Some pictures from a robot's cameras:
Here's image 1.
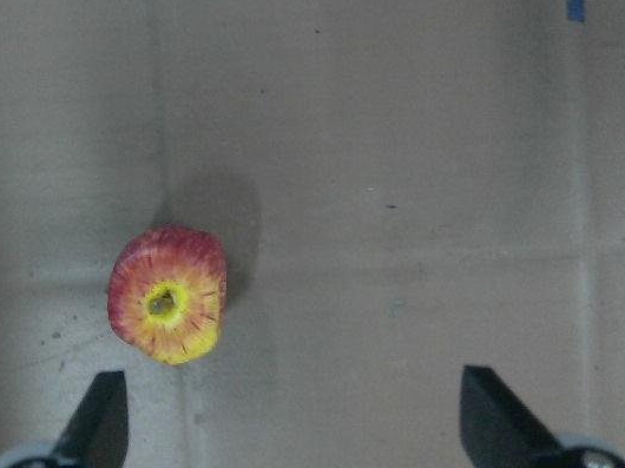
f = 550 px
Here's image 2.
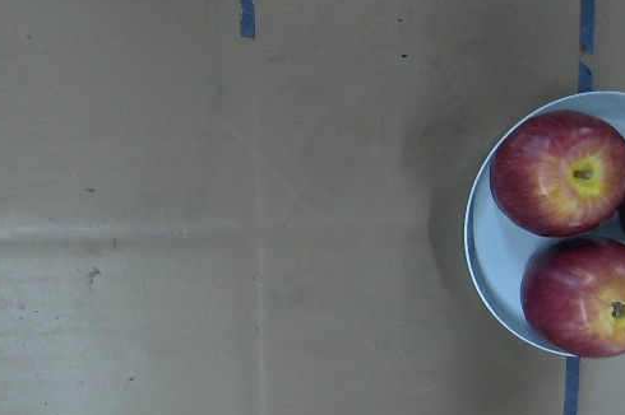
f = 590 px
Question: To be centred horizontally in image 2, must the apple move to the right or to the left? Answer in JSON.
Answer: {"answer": "left"}

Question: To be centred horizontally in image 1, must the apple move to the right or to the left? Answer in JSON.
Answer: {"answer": "right"}

